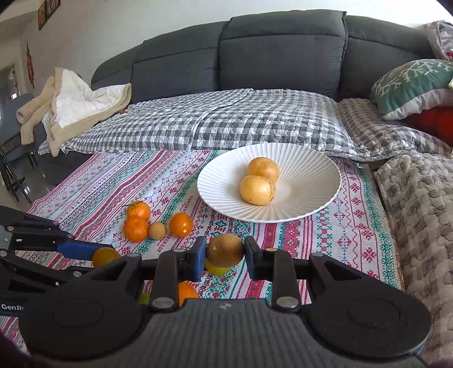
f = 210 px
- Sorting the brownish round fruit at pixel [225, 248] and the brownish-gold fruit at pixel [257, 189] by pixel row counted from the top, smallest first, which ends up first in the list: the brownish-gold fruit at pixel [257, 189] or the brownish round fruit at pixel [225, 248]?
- the brownish-gold fruit
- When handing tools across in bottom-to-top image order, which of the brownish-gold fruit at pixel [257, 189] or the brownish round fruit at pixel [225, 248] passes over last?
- the brownish-gold fruit
